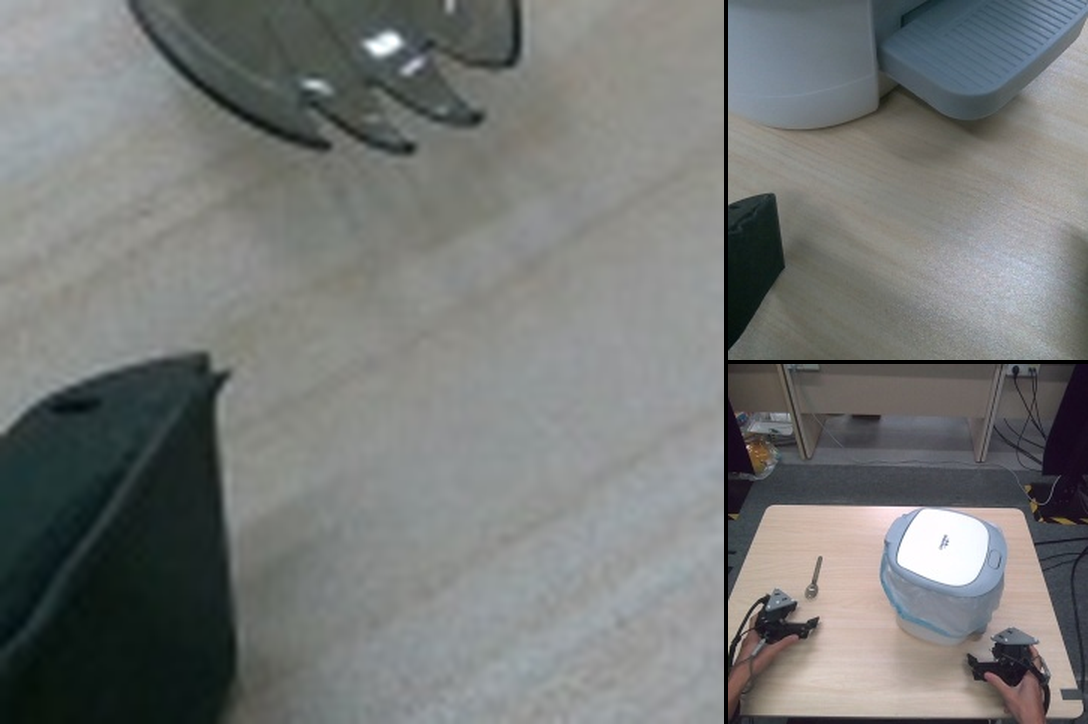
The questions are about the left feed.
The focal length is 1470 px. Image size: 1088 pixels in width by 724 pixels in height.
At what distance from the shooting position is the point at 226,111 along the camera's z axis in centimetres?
13.5

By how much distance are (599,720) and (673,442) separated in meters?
0.023

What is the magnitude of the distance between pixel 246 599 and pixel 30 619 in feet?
0.145

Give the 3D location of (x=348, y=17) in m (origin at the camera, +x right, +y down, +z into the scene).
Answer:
(-0.001, -0.030, 0.130)

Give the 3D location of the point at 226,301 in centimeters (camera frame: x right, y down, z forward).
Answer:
(-1.1, -0.5, 12.6)

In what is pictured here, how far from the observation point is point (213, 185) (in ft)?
0.432

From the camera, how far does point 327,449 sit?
118 millimetres

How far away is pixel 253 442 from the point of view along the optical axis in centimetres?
11.9

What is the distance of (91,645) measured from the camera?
2.96 inches

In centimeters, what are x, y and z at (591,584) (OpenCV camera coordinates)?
(1.8, 1.7, 11.0)

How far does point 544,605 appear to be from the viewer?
109 millimetres

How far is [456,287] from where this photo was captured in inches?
4.87

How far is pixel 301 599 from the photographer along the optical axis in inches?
4.42

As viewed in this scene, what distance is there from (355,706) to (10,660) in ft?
0.148

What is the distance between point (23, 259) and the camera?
130mm

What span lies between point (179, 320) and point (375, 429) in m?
0.019
